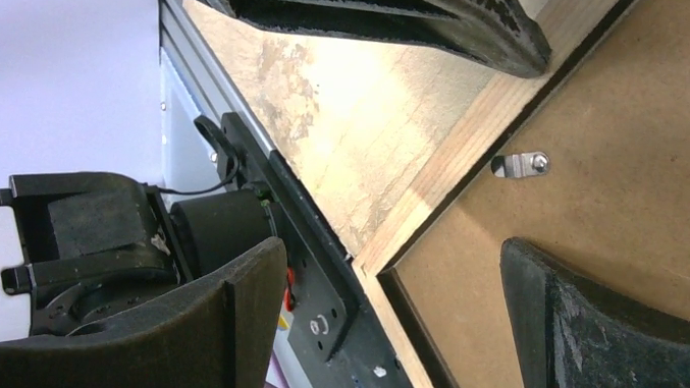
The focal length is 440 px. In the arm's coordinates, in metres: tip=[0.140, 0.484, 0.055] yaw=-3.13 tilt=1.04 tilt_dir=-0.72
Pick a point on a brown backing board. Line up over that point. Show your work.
Brown backing board: pixel (674, 202)
Spot straight below the gripper: (464, 226)
Offset right in the image ~ 0.069 m
Offset up in the image ~ 0.025 m
Image right, in the arm's axes = (cos(yaw), sin(yaw)) = (cos(-3.13), sin(-3.13)) = (-1.000, -0.012)
Image up, in the arm's axes = (-sin(yaw), cos(yaw)) = (0.012, -1.000)
Move = offset right * image right + offset up * image up = 0.069 * (-1.000, -0.012) + 0.025 * (0.012, -1.000) = (-0.069, -0.026) m
New position = tip + move = (0.140, 0.484) + (-0.069, -0.026) = (0.071, 0.458) m
Distance to move = sqrt((-0.069)**2 + (-0.026)**2) = 0.074 m
Already lined up (within 0.02 m)? 0.074 >= 0.02, so no
